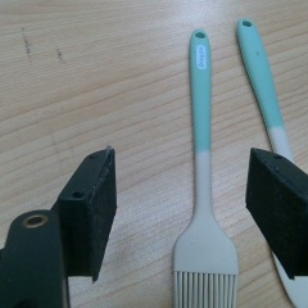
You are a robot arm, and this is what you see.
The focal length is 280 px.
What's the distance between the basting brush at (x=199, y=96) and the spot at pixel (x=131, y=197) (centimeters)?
8.0
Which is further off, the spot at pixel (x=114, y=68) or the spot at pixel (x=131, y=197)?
spot at pixel (x=114, y=68)
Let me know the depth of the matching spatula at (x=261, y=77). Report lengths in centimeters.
19.4
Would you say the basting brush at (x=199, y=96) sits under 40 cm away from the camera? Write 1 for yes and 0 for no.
1
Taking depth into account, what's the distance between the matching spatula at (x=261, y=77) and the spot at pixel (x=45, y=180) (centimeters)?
15.7
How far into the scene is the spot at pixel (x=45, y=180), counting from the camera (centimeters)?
15.9
